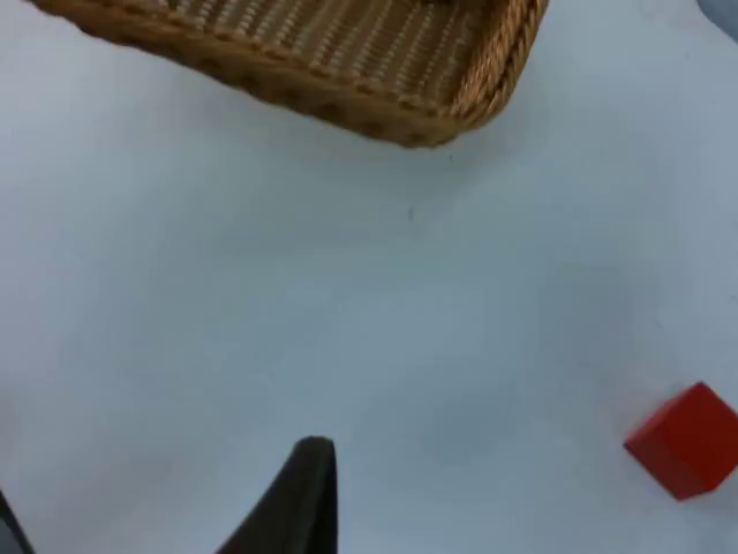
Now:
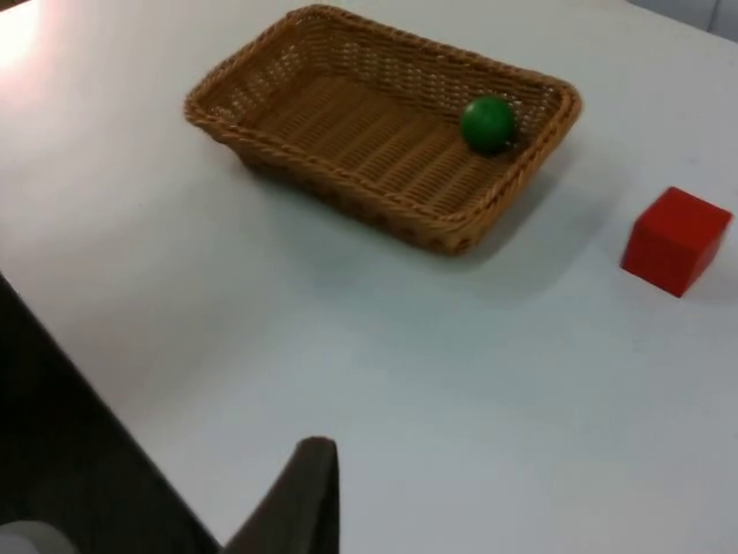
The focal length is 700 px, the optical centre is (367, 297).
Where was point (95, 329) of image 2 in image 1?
[20, 442]
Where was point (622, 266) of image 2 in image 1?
[626, 445]
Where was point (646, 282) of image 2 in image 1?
[646, 474]
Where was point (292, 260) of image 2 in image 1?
[256, 373]
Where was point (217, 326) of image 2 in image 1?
[160, 460]
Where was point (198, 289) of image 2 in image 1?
[144, 400]
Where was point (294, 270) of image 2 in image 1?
[257, 389]
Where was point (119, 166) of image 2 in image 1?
[65, 189]
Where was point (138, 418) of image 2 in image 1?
out of view
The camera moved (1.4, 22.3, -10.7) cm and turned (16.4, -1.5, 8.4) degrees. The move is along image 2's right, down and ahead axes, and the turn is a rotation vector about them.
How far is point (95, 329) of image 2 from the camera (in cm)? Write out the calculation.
Same point in image 1: (20, 442)
Lens distortion: small
With the camera's turn undone = (20, 442) rotated by (-16.4, 1.5, -8.4) degrees = (45, 723)
Parallax in y = 723 − 329 = 394 px
Pixels from centre = 723 − 297 = 426 px
Depth = (focal length × move down − pixels from centre × move ahead) ÷ parallax = (700 × 22.3 − 426 × (-10.7)) ÷ 394 = (15610 − (-4558.2)) ÷ 394 = 20168.2 ÷ 394 = 51.2 cm
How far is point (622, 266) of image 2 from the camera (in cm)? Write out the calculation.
Same point in image 1: (626, 445)
Lens distortion: small
With the camera's turn undone = (626, 445) rotated by (-16.4, 1.5, -8.4) degrees = (712, 629)
Parallax in y = 629 − 266 = 363 px
Pixels from centre = 629 − 297 = 332 px
Depth = (focal length × move down − pixels from centre × move ahead) ÷ parallax = (700 × 22.3 − 332 × (-10.7)) ÷ 363 = (15610 − (-3552.4)) ÷ 363 = 19162.4 ÷ 363 = 52.8 cm
